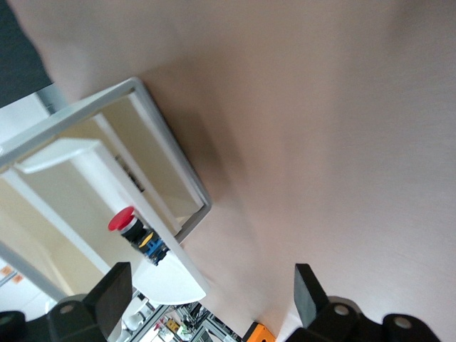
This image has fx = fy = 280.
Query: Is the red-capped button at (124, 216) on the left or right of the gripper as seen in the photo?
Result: left
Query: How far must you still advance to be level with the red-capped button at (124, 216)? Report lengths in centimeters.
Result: 17.8
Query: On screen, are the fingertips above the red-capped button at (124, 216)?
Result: no
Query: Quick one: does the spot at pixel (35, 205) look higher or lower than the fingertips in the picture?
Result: higher
